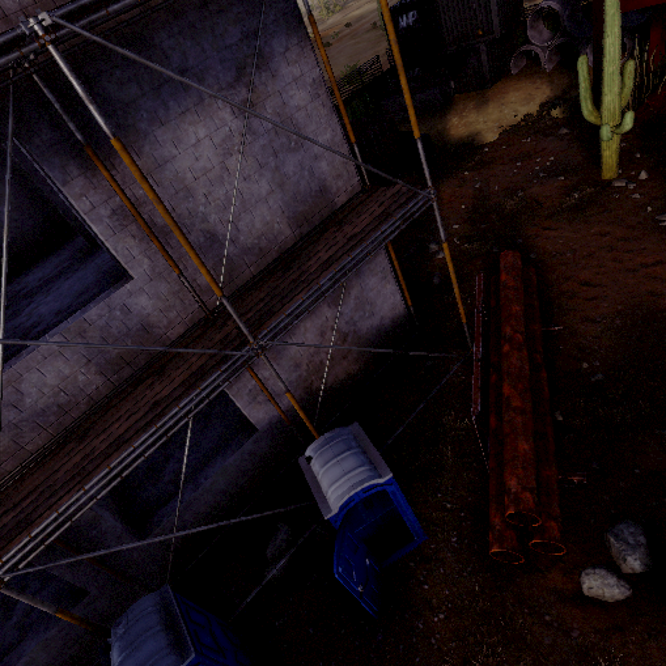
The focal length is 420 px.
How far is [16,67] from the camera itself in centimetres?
443

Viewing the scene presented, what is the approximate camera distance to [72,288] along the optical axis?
34.1ft

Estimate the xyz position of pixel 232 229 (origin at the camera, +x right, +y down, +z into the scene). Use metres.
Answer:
(-1.71, -1.74, 6.90)

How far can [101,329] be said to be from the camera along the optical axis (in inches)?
238

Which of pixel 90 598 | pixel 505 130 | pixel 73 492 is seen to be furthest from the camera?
pixel 505 130

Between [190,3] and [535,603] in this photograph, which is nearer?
[190,3]

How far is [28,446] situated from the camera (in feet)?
19.3

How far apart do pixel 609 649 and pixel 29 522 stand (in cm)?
746

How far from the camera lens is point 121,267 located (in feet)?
31.6

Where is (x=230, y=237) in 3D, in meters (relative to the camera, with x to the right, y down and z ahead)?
(-1.74, -1.62, 6.93)

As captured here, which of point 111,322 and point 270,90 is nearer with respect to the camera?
point 111,322

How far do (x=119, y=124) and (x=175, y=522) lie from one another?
6734 millimetres

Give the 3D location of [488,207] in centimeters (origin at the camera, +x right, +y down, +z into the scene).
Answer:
(510, -419, 1413)

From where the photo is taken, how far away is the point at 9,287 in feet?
43.0

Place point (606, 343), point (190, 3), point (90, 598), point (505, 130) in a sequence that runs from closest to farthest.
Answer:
point (190, 3) < point (90, 598) < point (606, 343) < point (505, 130)

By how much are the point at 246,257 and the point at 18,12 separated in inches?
161

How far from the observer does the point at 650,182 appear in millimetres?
12107

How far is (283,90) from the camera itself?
6753mm

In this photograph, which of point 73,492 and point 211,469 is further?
point 211,469

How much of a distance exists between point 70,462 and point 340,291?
18.6 feet

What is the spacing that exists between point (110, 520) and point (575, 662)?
7236 mm

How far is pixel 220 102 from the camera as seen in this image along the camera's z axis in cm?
618

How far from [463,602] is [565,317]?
6426 millimetres
